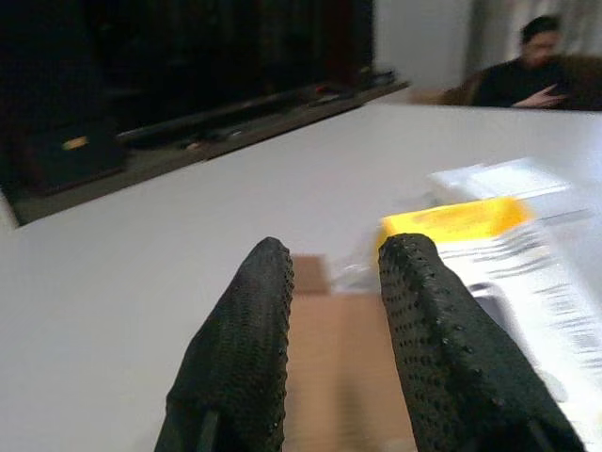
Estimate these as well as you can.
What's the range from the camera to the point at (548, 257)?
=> 23.7 centimeters
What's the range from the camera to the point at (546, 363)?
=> 20.0 centimeters
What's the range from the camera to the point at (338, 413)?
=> 21.6 centimeters
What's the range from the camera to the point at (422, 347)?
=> 6.8 centimeters
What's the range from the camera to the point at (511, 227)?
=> 26.7 centimeters
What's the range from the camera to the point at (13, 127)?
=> 85.9 centimeters
